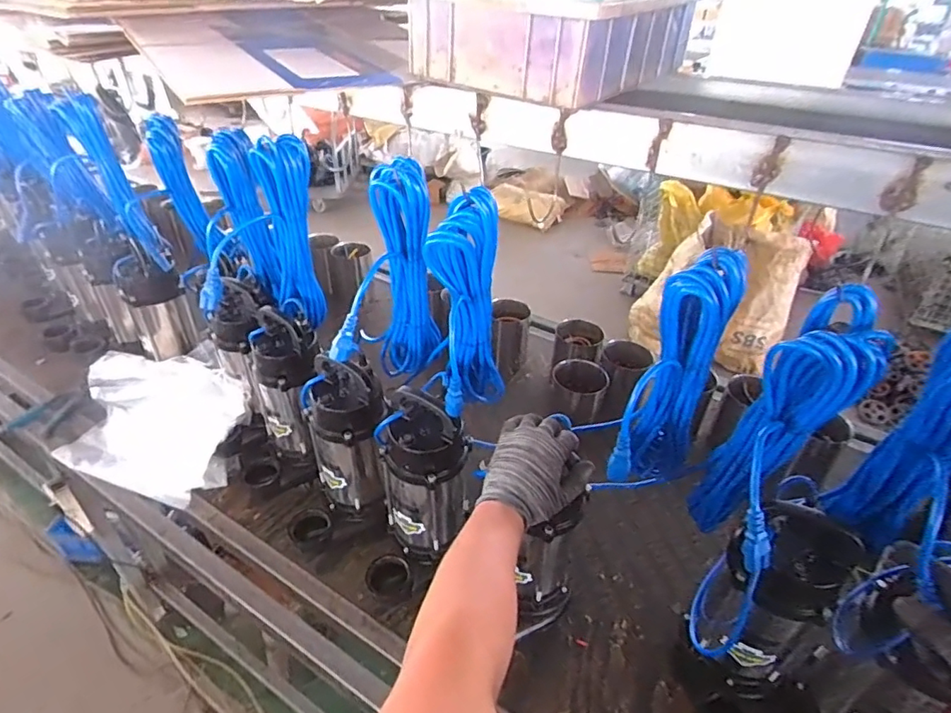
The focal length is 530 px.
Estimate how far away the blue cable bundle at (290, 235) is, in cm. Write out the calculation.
Edge pixels: (274, 138), (313, 329)
Actual size ≈ 33.3 cm
Size in pixels = √((313 - 274)² + (329 - 138)²) = 195 px
Depth = focal length × actual size / size in pixels = 530 × 33.3 / 195 = 90.5 cm
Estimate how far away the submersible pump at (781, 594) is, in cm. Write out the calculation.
Edge pixels: (821, 512), (737, 696)
Actual size ≈ 26.1 cm
Size in pixels = √((821 - 737)² + (696 - 512)²) = 202 px
Depth = focal length × actual size / size in pixels = 530 × 26.1 / 202 = 68.5 cm
